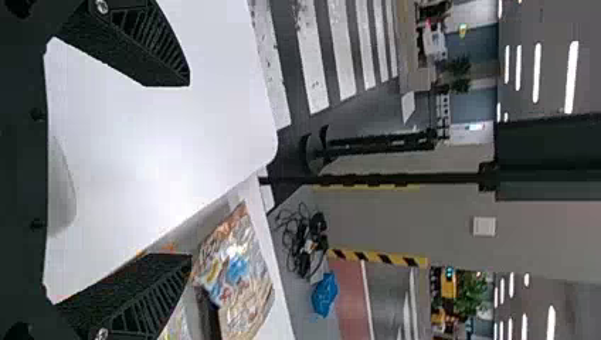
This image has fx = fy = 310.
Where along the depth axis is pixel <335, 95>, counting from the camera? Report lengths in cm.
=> 291.2 cm or so.
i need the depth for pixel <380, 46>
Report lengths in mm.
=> 4590 mm from the camera.
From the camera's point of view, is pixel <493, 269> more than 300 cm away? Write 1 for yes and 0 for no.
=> 0
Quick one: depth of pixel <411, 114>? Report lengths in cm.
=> Depth: 754.1 cm.
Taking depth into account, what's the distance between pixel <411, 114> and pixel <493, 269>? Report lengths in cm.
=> The distance is about 602.2 cm.
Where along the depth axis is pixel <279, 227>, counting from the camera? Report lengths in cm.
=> 192.6 cm, roughly.
